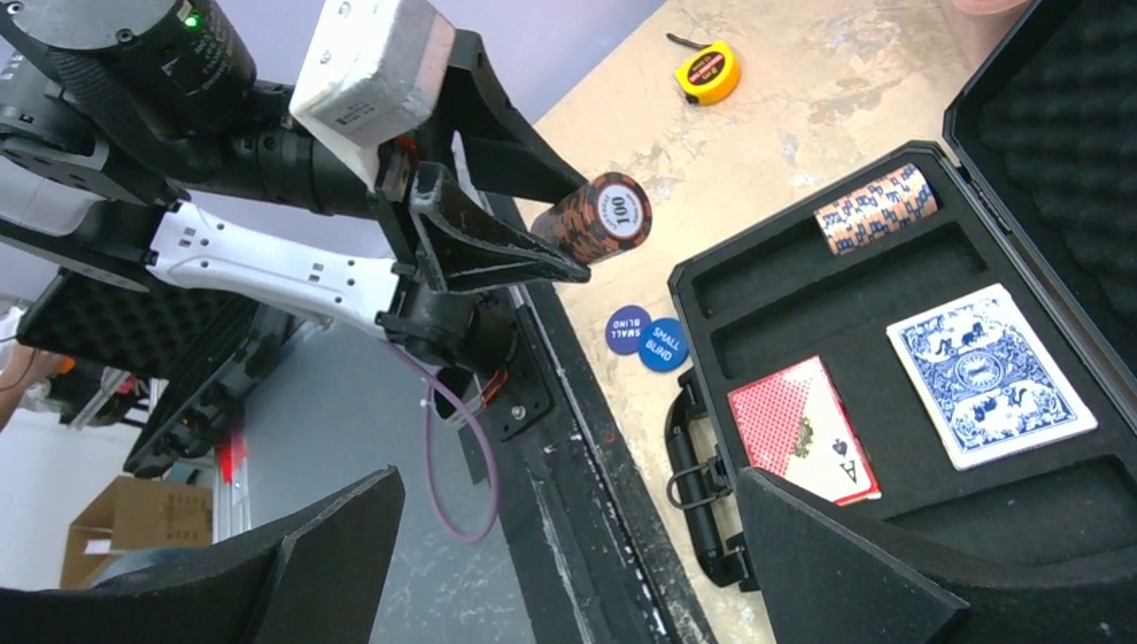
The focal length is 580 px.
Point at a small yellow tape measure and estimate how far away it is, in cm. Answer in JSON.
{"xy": [708, 74], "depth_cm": 56.9}
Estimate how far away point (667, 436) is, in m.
0.463
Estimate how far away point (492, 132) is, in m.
0.284
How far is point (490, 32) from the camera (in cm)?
65.8
